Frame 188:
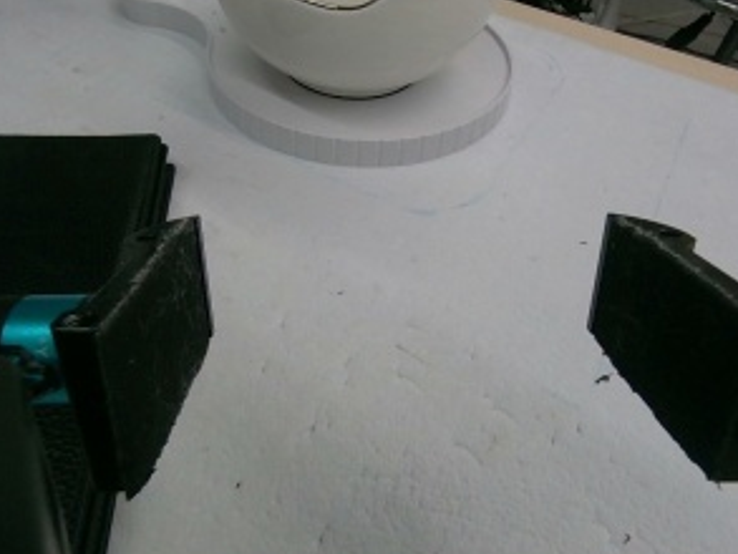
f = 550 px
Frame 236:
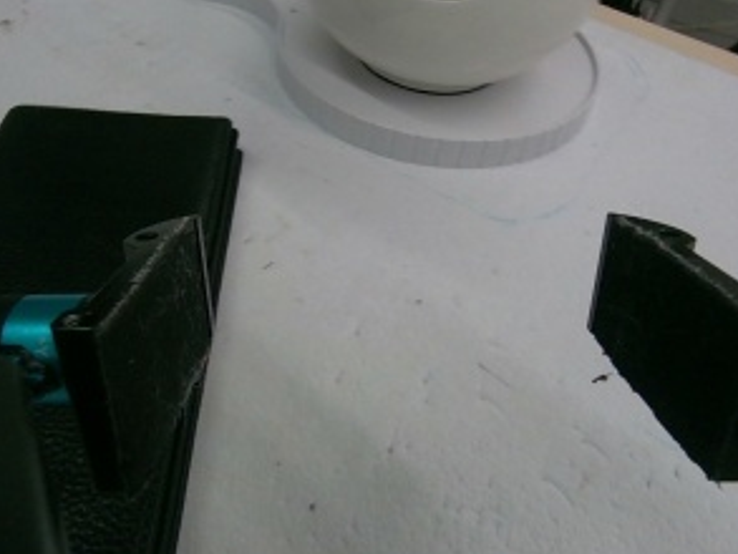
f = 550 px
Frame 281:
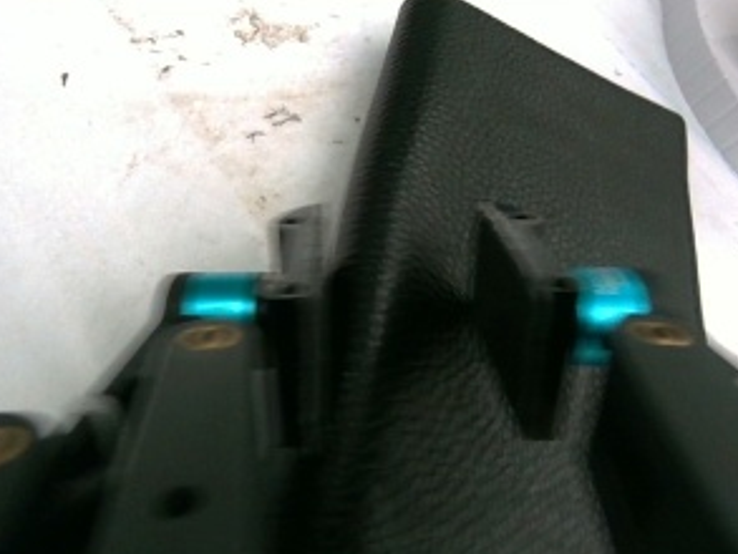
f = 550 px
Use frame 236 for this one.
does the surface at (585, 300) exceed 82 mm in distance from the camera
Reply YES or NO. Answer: YES
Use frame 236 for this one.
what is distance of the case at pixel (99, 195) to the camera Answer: 189 mm or so.
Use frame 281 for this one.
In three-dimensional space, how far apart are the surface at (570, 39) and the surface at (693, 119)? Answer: Best guess: 53 mm.
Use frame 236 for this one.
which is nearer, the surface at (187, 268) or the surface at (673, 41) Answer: The surface at (187, 268) is closer to the camera.
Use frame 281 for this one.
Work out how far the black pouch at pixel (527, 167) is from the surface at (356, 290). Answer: Estimated: 59 mm.
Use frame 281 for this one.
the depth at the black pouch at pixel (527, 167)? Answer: About 130 mm from the camera.
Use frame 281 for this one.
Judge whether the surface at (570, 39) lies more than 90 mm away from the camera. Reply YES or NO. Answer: YES
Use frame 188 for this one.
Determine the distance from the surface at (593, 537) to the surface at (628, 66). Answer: They're about 285 mm apart.
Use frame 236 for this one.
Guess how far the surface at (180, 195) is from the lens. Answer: 194 mm, roughly.
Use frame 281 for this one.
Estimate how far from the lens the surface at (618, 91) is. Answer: It's roughly 156 mm from the lens.
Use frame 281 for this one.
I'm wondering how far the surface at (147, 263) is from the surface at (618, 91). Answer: Approximately 134 mm.
